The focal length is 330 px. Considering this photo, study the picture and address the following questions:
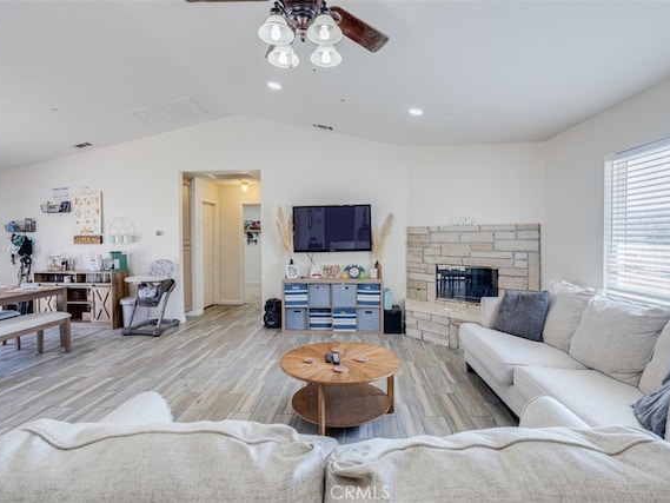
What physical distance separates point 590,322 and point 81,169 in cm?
715

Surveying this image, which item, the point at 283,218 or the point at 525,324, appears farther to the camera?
the point at 283,218

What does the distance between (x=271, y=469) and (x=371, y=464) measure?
0.63 feet

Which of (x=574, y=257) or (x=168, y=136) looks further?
(x=168, y=136)

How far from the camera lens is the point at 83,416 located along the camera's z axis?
2.63 meters

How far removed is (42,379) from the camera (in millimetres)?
3313

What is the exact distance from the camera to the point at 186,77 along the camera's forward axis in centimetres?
397

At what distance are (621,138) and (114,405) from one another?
199 inches

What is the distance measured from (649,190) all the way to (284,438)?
363cm

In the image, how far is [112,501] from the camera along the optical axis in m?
0.60

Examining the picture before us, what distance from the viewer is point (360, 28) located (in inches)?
83.3

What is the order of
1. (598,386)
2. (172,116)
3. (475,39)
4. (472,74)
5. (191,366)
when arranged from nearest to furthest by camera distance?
(598,386)
(475,39)
(472,74)
(191,366)
(172,116)

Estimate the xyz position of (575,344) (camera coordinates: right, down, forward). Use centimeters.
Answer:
(183, 71, 252)

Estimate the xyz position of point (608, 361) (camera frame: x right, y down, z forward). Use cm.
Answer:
(182, 73, 219)

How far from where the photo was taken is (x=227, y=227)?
7187 mm

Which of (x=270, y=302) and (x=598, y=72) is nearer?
(x=598, y=72)

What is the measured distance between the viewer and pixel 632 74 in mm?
2564

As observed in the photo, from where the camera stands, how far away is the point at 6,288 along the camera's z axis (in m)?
4.16

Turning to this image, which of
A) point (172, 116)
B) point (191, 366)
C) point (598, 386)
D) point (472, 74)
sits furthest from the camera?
point (172, 116)

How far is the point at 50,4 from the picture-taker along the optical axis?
8.67ft

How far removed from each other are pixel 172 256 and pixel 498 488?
18.8ft

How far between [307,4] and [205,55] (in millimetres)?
2087

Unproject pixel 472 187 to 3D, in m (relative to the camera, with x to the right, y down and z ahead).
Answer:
(2.01, -0.93, 4.84)
